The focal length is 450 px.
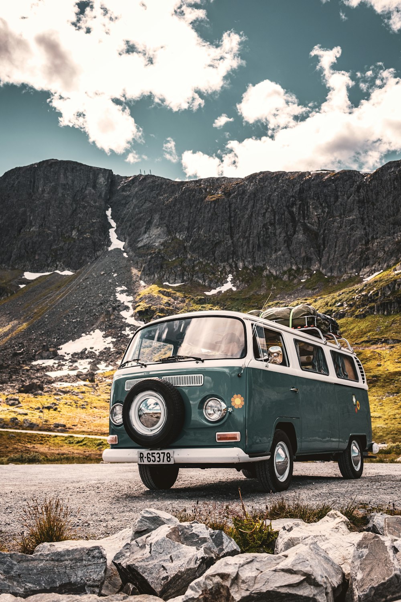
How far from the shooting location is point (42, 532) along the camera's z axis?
4469 millimetres

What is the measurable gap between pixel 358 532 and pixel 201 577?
2203 millimetres

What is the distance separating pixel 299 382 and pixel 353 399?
12.7 ft

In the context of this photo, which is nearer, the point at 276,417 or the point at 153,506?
the point at 153,506

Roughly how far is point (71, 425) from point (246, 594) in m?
59.5

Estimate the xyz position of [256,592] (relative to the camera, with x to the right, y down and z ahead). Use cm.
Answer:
(38, 198, 305)

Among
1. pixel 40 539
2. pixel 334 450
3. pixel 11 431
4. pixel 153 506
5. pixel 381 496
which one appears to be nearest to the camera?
pixel 40 539

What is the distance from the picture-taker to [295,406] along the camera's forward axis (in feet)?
29.9

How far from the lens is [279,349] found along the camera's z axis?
7867mm

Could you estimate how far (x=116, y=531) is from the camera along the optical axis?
528 centimetres

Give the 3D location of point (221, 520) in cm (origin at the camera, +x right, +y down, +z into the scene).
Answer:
(24, 248, 509)

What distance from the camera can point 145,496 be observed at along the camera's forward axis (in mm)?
8078

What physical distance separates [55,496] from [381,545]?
264 inches

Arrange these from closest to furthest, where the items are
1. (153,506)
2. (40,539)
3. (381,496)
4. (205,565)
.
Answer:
1. (205,565)
2. (40,539)
3. (153,506)
4. (381,496)

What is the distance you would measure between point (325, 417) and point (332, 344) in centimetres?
233

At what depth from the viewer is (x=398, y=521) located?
473 centimetres

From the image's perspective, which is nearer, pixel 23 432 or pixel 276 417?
pixel 276 417

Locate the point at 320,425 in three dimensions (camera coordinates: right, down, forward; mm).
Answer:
(2695, 2803, 10109)

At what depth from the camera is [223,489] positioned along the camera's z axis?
9.27m

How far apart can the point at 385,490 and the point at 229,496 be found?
3.37m

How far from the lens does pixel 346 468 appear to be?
11789 millimetres

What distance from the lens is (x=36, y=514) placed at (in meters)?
5.25

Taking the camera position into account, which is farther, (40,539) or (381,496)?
(381,496)
